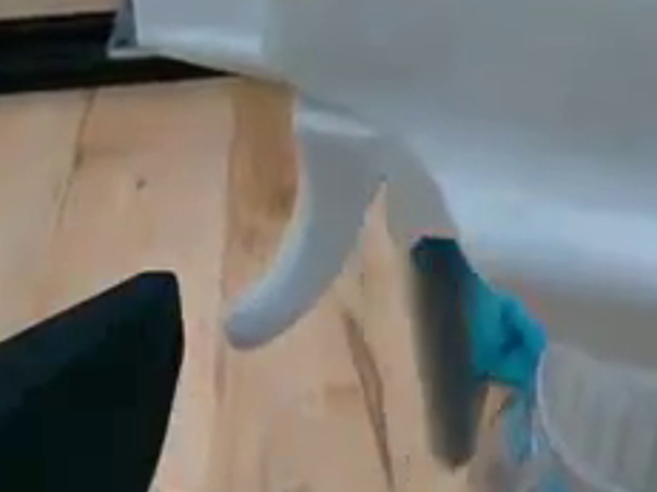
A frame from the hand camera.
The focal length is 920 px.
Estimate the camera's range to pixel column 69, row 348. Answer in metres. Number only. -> 0.087
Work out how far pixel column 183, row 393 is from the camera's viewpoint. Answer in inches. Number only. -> 15.9
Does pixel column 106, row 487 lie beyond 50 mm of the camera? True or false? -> true
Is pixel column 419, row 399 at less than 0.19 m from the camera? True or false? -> false
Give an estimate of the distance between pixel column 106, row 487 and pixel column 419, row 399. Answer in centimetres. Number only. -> 30.3
